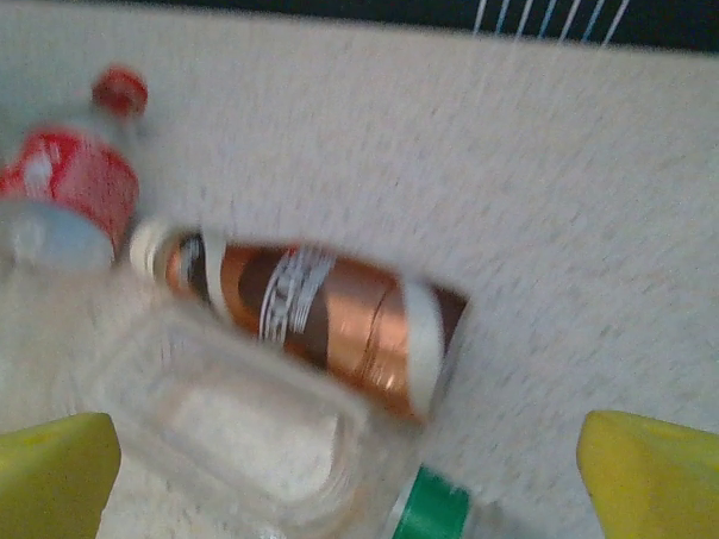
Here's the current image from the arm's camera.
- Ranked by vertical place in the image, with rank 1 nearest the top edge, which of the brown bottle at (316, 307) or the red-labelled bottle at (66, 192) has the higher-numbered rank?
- the brown bottle
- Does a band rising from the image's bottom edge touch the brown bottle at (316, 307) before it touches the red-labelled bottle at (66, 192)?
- yes
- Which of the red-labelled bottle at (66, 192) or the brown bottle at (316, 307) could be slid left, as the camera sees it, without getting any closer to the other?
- the red-labelled bottle
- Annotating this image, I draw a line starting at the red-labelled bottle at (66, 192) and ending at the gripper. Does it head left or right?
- right
